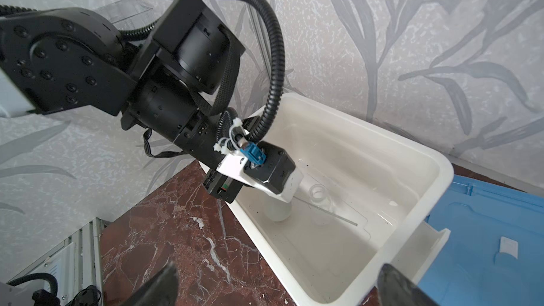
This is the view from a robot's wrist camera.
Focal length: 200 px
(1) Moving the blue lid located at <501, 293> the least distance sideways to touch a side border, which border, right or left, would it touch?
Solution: Right
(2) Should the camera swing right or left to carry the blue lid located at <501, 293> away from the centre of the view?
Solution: Left
